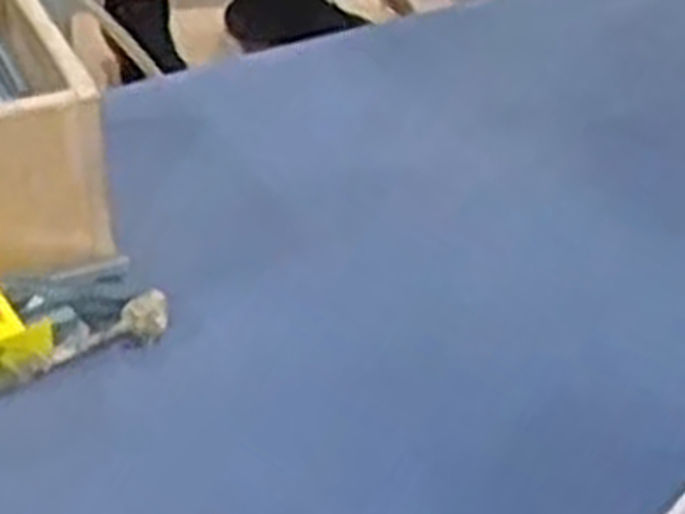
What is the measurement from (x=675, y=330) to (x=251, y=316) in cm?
26.7

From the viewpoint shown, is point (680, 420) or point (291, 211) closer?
point (680, 420)

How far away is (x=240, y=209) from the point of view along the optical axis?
3.095 feet

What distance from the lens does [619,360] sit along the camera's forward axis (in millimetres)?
861

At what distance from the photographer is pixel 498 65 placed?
110.4 centimetres

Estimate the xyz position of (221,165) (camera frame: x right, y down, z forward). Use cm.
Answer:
(-8.7, -6.5, 98.1)

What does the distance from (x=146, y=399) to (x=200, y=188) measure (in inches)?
7.81

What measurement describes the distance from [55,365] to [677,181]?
1.470 ft

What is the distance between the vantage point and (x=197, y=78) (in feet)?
3.620

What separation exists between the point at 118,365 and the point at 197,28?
51.19 inches

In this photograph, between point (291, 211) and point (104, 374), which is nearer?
point (104, 374)

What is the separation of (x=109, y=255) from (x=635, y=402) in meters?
0.335

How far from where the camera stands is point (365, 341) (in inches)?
33.66

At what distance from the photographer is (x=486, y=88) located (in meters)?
1.080

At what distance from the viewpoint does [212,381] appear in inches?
32.13

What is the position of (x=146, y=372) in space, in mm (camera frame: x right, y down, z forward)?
(-117, 68, 819)

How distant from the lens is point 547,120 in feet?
3.469

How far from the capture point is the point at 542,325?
883 millimetres

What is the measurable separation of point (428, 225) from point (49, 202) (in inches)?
10.05

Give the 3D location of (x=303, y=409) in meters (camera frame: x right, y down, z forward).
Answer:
(-0.023, 0.088, 0.808)
